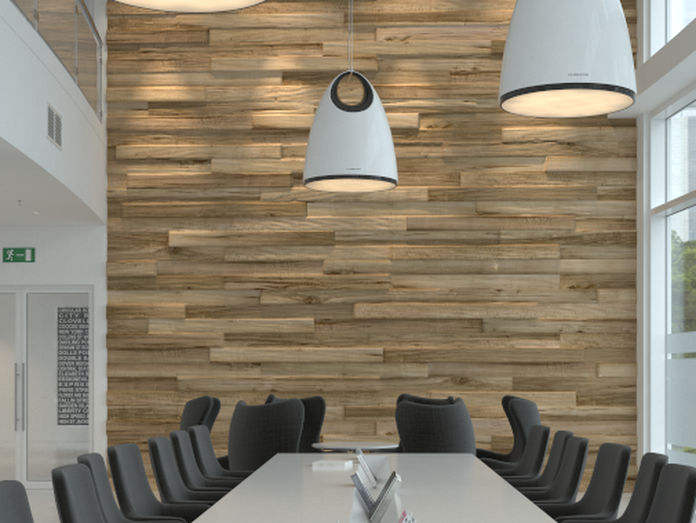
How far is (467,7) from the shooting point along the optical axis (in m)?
14.4

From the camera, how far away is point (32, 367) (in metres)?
14.5

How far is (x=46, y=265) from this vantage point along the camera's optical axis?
47.4 ft

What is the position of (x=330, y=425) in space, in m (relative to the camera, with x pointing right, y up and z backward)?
(-0.21, -1.90, -14.07)

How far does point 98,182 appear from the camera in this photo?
1376 centimetres

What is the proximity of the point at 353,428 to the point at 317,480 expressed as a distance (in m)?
7.19

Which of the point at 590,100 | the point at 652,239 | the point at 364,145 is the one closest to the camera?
the point at 590,100

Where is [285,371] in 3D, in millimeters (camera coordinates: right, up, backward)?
(-720, -1282, -14151)

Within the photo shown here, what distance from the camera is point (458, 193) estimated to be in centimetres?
1419

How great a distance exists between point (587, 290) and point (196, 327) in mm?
4546

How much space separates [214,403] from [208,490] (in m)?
3.85

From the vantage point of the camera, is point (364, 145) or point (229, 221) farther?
point (229, 221)

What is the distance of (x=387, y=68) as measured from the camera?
47.3 ft

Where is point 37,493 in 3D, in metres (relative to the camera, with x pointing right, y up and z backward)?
(-3.53, -2.63, -13.78)

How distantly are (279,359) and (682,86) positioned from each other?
534cm

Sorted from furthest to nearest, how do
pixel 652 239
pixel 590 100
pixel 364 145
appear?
pixel 652 239
pixel 364 145
pixel 590 100

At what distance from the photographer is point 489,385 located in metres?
14.0

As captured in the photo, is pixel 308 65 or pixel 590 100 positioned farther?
pixel 308 65

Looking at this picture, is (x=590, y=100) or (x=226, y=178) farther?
(x=226, y=178)

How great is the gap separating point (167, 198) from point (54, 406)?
2795 millimetres

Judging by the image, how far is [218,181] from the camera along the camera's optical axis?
1436 centimetres

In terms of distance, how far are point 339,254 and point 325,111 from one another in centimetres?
327

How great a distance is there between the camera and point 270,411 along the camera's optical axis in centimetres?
985
